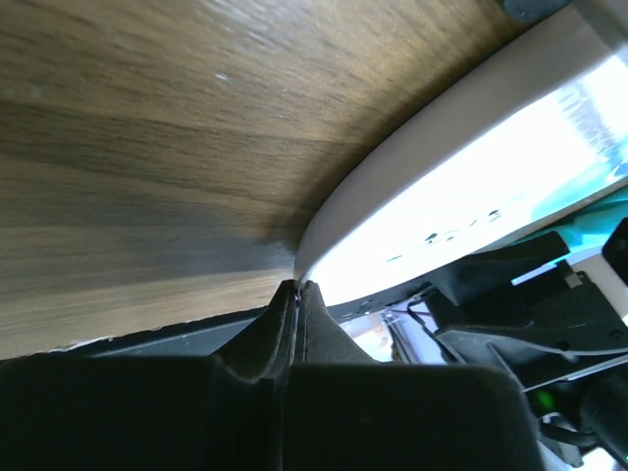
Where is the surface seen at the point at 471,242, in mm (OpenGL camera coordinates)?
(95, -2, -236)

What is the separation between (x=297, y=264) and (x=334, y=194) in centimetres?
3.4

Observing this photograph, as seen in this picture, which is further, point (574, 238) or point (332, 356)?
point (574, 238)

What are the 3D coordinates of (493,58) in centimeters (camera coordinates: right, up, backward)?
(3.4, 3.5, -7.3)

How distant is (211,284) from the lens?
13.4cm

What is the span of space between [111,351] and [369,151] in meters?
0.152

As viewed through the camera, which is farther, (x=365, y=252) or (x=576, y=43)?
(x=365, y=252)

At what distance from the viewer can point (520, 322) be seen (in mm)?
304

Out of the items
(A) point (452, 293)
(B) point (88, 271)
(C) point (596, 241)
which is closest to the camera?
(B) point (88, 271)

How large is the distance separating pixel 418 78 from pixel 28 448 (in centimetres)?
7.5

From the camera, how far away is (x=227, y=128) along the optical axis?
62 mm

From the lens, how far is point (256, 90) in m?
0.057

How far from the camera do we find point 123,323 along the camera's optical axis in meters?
0.134

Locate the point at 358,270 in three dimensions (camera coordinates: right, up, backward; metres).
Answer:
(0.020, -0.014, -0.180)

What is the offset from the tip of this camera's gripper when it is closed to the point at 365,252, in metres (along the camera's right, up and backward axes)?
(0.026, 0.014, -0.006)

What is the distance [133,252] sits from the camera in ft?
0.289

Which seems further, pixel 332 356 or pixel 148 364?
pixel 332 356

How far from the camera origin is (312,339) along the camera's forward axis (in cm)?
8.8

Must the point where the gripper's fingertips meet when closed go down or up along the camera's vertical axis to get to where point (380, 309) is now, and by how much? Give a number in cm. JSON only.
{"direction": "down", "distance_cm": 8.7}

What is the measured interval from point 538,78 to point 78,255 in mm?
96

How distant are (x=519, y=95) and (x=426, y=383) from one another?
6.2cm

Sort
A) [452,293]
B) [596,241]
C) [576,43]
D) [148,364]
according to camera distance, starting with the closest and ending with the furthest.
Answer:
[148,364] → [576,43] → [452,293] → [596,241]

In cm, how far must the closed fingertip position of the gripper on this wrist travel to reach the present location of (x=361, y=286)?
7.3

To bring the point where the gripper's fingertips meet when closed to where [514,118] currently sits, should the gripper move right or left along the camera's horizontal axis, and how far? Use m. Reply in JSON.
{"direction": "right", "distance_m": 0.044}

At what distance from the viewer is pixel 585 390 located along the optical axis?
0.299m

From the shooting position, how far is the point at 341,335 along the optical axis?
91 mm
